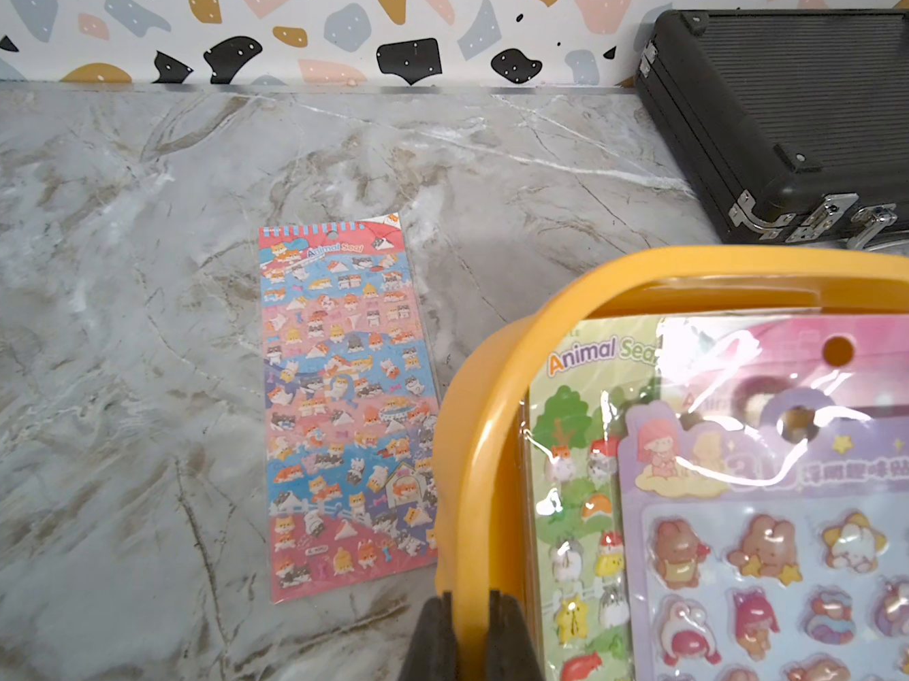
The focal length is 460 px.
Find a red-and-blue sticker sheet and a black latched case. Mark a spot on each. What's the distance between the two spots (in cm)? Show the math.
Red-and-blue sticker sheet: at (351, 383), depth ≈ 26.2 cm
Black latched case: at (841, 125), depth ≈ 33.3 cm
Gap in the image plane ≈ 37.9 cm
Depth gap = 33.3 − 26.2 = 7.1 cm
Straight-line distance = √(gap in the image plane² + depth gap²) = √(37.9² + 7.1²) = 38.6 cm
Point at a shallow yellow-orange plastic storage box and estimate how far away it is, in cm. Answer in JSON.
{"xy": [696, 278], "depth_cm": 10.7}
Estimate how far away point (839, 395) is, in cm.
11.3
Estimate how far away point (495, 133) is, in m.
0.38
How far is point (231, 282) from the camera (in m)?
0.28
